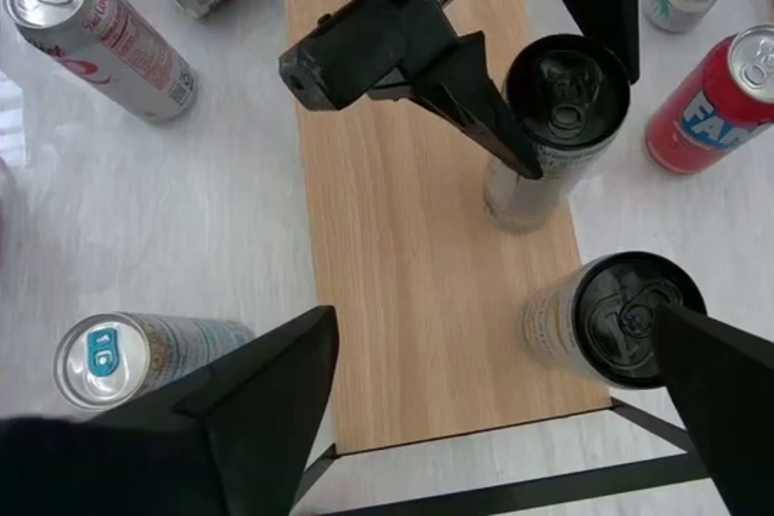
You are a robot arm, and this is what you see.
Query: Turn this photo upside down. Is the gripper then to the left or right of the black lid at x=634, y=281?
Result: Right.
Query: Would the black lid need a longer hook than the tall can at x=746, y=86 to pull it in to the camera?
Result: No.
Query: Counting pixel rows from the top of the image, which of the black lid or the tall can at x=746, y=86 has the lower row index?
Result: The tall can.
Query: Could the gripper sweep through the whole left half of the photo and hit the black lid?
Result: No.
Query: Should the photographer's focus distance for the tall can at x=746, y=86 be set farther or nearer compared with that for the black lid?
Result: Farther.
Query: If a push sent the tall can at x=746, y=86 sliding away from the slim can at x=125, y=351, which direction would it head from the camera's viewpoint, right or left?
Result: Right.
